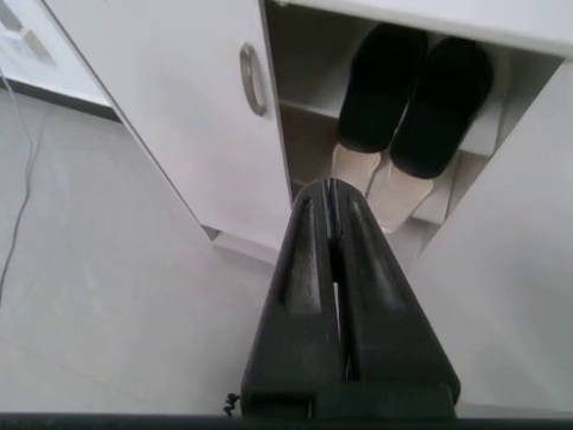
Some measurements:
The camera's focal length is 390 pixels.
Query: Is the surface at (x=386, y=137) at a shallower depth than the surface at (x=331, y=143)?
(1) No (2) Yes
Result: 2
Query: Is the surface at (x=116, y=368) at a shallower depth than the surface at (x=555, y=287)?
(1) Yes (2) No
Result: 2
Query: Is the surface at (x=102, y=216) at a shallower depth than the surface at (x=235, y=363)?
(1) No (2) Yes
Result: 1
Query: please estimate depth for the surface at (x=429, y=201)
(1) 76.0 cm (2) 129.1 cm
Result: 1
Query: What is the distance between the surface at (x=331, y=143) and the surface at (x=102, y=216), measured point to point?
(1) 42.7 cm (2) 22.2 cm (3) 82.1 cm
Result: 3
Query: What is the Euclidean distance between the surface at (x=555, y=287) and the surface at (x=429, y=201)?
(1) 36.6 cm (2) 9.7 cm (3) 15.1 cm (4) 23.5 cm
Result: 1
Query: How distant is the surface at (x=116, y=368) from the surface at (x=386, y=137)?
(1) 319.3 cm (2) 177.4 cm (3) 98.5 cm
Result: 3
